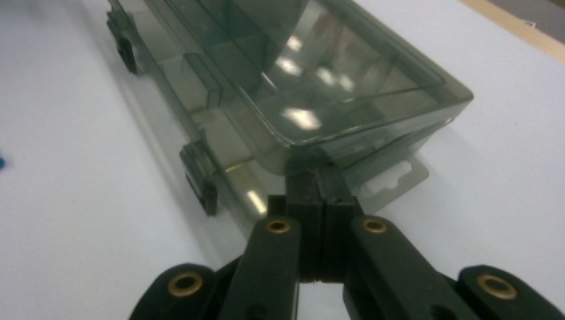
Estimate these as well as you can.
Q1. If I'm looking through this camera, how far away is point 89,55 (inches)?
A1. 7.9

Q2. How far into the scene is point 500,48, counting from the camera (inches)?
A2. 10.6

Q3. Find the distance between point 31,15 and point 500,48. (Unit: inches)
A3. 15.6

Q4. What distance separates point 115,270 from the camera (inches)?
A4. 5.0

